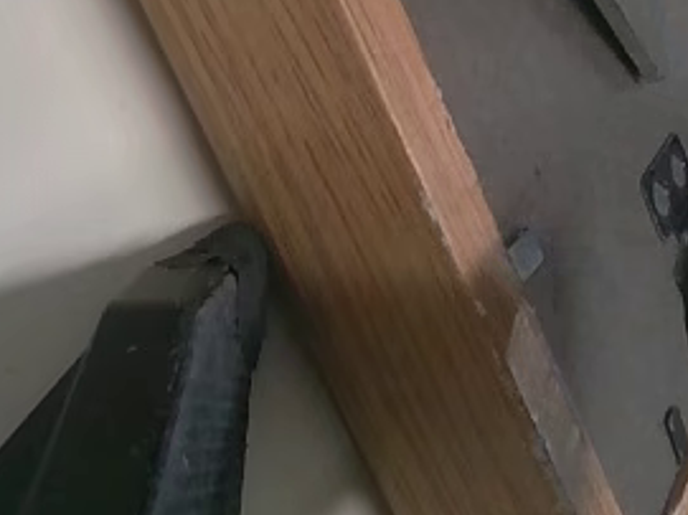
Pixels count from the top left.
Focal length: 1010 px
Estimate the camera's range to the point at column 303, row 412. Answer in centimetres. 10.1 cm or so.
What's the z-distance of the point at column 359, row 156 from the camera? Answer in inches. 3.7 in.
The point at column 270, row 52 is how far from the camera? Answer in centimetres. Close to 9.4 cm.
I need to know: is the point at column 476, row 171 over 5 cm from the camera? yep
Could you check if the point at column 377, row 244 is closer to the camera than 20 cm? yep
